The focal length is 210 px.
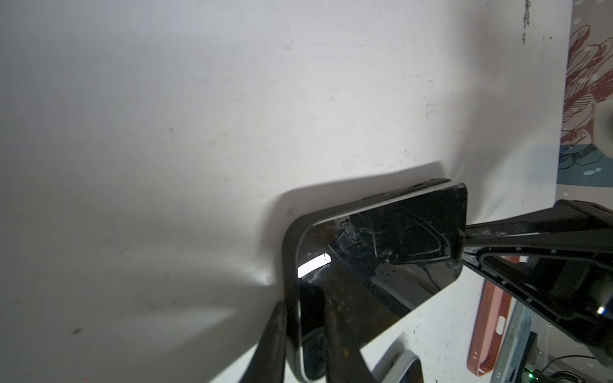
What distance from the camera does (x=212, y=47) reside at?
66 mm

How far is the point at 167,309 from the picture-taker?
0.226 ft

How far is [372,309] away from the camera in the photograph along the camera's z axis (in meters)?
0.110

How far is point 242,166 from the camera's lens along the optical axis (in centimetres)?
7.5

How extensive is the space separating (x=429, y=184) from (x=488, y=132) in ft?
0.418

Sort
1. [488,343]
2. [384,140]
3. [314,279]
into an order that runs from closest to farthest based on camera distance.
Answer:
[314,279] < [384,140] < [488,343]

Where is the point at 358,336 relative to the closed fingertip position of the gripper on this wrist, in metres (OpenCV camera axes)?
(0.028, 0.020, 0.014)

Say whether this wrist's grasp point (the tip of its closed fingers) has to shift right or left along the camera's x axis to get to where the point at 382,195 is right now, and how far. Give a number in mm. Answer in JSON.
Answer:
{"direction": "right", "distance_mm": 42}

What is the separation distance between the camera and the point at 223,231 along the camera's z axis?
0.075 m

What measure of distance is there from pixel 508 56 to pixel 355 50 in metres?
0.234

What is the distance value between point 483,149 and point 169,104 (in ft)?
0.821

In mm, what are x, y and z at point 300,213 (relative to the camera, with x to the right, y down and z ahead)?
(-2, 11, 92)

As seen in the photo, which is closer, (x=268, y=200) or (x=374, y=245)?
(x=268, y=200)

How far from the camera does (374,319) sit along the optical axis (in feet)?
0.368

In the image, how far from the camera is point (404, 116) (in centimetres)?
12.4

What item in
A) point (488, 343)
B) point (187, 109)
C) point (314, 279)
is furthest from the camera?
point (488, 343)

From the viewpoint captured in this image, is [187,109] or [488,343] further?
[488,343]

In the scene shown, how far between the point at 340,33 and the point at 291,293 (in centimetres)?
10.4

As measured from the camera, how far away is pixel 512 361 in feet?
1.050

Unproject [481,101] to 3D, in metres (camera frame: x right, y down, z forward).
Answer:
(0.154, -0.070, 0.188)

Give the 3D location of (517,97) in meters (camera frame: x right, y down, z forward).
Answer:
(0.250, -0.098, 0.253)

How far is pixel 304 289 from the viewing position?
3.46 inches

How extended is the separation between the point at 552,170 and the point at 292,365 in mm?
599

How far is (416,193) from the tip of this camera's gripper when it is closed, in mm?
84

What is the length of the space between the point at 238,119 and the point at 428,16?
134 mm

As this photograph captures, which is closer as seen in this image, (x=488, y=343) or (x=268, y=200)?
(x=268, y=200)

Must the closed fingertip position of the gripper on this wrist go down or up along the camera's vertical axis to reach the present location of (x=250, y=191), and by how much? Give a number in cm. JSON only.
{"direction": "up", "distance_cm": 4.9}
